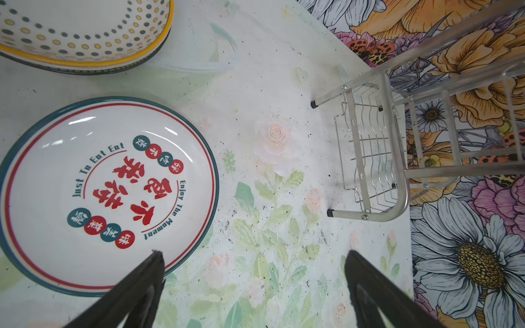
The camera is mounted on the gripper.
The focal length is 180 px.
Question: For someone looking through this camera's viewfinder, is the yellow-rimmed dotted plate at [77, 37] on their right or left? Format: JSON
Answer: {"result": "left"}

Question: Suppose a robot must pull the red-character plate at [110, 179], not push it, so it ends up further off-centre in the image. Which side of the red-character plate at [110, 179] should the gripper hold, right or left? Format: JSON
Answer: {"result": "left"}

